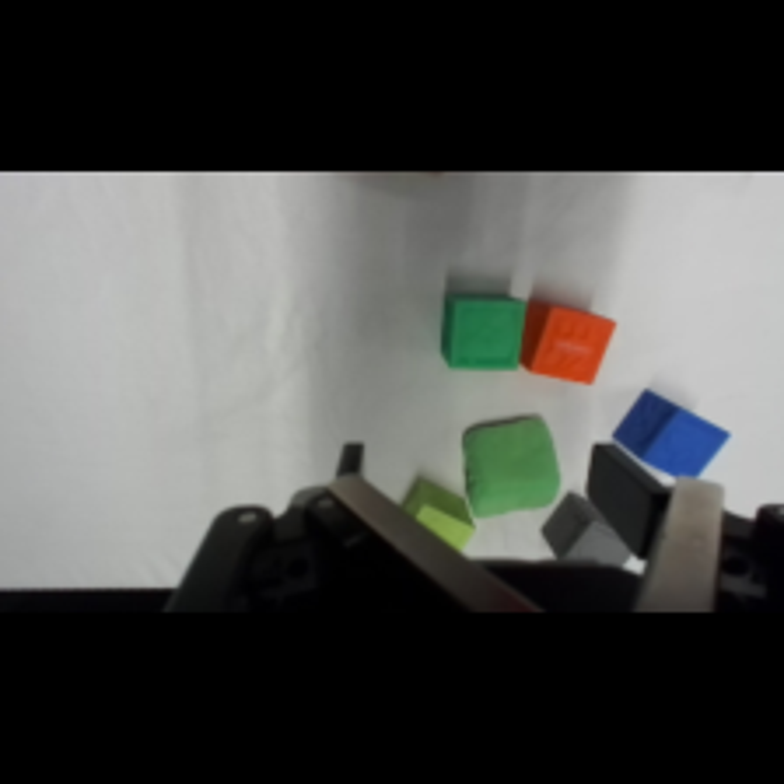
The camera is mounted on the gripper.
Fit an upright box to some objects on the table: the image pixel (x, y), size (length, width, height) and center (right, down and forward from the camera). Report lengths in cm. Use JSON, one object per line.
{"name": "orange cube", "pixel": [568, 344], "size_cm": [6.2, 5.5, 5.3], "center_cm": [13.8, -4.4, 35.7]}
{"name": "light green soft cube", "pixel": [509, 467], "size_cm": [8.4, 7.5, 4.9], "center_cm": [10.8, 6.8, 39.4]}

